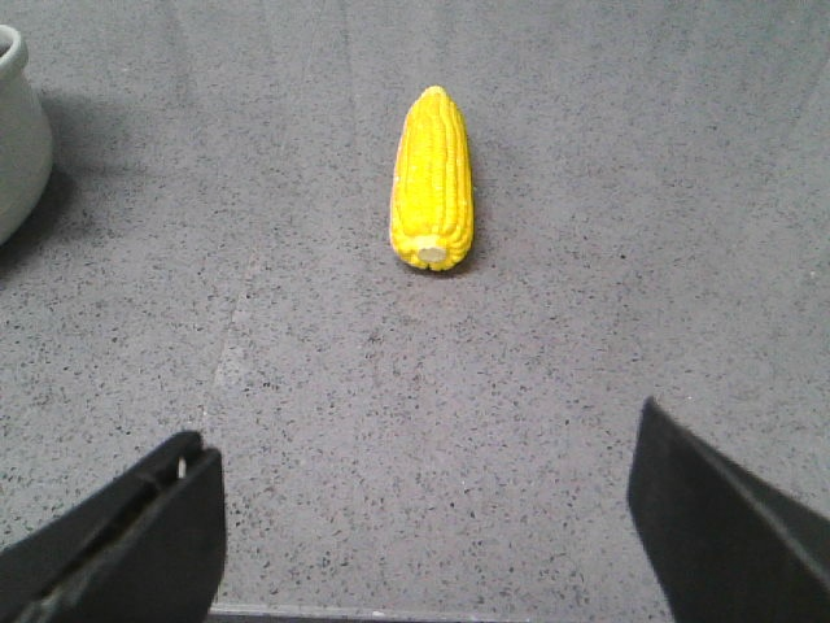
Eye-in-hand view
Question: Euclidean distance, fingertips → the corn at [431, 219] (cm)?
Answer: about 26.7cm

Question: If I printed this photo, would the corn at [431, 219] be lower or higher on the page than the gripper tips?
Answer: higher

